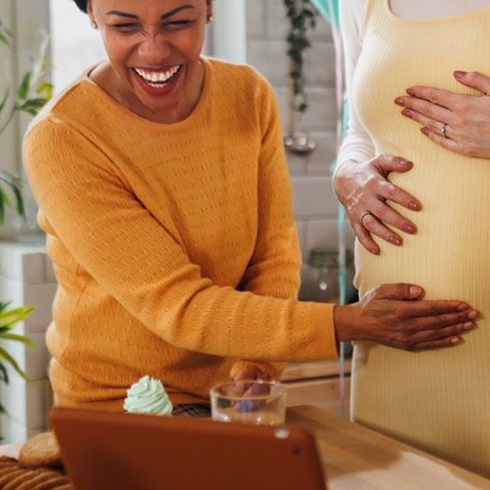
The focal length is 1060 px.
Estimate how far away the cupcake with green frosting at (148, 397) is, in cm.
129.2
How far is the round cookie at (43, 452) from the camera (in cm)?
121.8
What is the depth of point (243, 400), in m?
1.259
